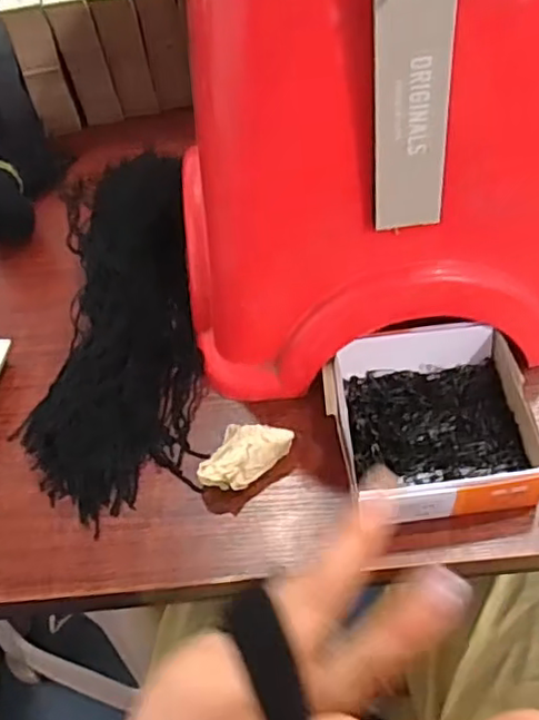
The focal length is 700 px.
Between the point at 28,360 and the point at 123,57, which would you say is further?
the point at 123,57

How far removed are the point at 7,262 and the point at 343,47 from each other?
1.106ft

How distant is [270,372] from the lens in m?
0.423

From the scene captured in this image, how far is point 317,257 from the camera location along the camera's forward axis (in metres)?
0.378

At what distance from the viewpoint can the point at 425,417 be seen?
0.393 meters

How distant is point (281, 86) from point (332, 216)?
0.066 m

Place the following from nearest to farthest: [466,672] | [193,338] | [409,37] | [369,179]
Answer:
[409,37]
[369,179]
[193,338]
[466,672]

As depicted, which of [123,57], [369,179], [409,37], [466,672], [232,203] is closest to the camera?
[409,37]

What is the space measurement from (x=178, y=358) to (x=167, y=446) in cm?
6.3

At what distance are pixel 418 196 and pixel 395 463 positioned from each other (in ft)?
0.455

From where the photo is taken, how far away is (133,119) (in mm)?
653

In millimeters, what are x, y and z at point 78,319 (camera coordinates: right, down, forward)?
(-124, -25, 460)

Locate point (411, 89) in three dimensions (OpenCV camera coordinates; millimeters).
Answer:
(60, -113, 302)

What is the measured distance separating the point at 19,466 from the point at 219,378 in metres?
0.128

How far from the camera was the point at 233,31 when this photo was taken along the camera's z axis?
0.334m

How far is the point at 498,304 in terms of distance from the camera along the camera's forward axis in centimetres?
39.6

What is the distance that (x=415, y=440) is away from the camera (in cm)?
38.4

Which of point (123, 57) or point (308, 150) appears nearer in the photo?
point (308, 150)

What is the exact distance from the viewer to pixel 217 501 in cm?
37.8

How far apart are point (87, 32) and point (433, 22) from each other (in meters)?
0.395

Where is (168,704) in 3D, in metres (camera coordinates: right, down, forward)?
(-0.034, 0.115, 0.225)

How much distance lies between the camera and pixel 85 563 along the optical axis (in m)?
0.364

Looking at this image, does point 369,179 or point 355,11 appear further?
point 369,179
